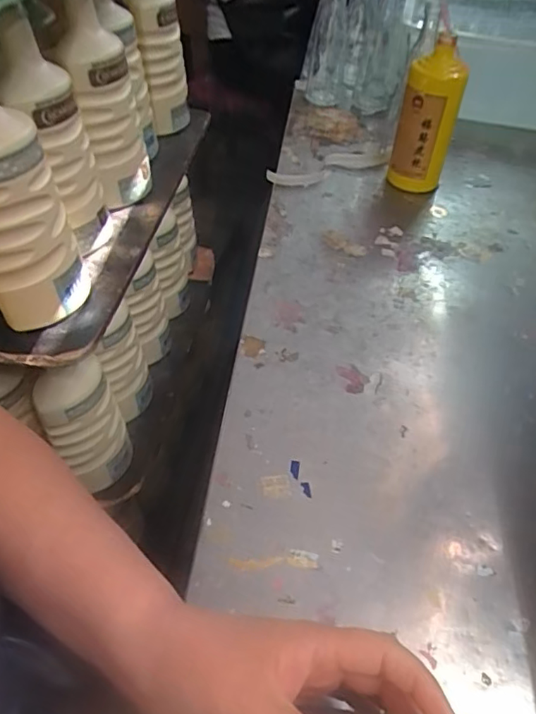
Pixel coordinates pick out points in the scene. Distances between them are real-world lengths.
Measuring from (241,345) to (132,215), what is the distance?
0.821 feet

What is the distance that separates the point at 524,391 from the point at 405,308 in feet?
0.536

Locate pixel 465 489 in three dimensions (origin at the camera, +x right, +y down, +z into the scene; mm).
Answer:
(174, 117, 457)

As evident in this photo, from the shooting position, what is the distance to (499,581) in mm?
398

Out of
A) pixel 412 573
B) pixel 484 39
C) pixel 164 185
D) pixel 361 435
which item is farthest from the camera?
pixel 484 39

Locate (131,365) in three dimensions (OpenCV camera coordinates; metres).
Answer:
(-0.185, 0.013, 0.746)

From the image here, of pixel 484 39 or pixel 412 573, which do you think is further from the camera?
pixel 484 39

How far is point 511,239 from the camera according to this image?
0.752 metres

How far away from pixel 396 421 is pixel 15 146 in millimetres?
394

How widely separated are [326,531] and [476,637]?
0.131 metres

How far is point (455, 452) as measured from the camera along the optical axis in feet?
1.597

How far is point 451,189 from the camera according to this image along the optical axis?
83.5 cm

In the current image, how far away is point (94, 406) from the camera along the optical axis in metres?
0.628

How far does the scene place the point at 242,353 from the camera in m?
0.554

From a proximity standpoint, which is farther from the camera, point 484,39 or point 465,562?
point 484,39

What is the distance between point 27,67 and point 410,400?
457mm

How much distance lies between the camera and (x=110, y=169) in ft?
2.128

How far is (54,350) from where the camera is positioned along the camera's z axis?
20.66 inches

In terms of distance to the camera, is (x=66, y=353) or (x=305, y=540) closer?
(x=305, y=540)

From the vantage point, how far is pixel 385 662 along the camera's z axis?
0.254 m

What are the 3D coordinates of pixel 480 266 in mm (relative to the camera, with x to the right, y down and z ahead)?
(281, -118, 707)

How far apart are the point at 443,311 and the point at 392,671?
463 millimetres

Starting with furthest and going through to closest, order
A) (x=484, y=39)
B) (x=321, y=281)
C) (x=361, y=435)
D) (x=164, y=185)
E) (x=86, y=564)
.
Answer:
(x=484, y=39), (x=164, y=185), (x=321, y=281), (x=361, y=435), (x=86, y=564)
